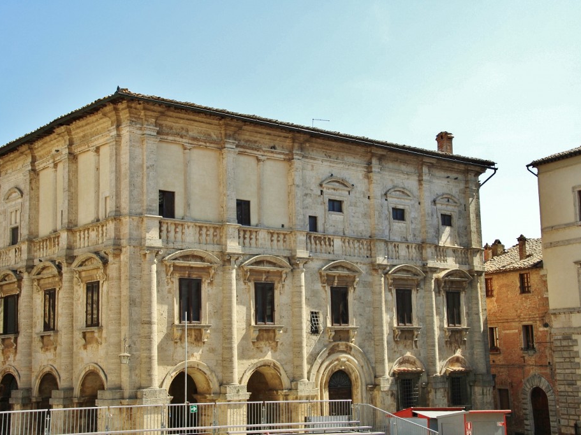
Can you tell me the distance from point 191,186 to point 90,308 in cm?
580

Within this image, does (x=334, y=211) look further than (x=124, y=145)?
Yes

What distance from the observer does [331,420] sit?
98.0ft

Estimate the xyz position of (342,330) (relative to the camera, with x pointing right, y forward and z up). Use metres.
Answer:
(2.12, 32.68, -4.58)

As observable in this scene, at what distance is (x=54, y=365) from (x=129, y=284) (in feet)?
18.1

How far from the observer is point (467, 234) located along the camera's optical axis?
38109 millimetres

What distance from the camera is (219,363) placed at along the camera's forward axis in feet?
95.5

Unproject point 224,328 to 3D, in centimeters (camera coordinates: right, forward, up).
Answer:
(-242, 2934, -407)

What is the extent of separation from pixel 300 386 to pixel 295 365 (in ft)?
2.77

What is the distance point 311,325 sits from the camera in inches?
1254

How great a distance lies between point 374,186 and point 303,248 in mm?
4974

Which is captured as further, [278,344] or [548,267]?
[548,267]

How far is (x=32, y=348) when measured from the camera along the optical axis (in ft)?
105

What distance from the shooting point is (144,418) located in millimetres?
26660

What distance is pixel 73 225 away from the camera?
31.0 metres

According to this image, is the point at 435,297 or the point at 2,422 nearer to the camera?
the point at 2,422

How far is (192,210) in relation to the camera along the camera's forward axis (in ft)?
97.4

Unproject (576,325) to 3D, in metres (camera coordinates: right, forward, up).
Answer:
(12.63, 35.62, -4.75)

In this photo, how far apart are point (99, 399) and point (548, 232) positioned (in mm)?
21824

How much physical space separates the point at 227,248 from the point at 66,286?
20.8 feet

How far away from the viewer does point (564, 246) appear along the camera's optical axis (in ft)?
120
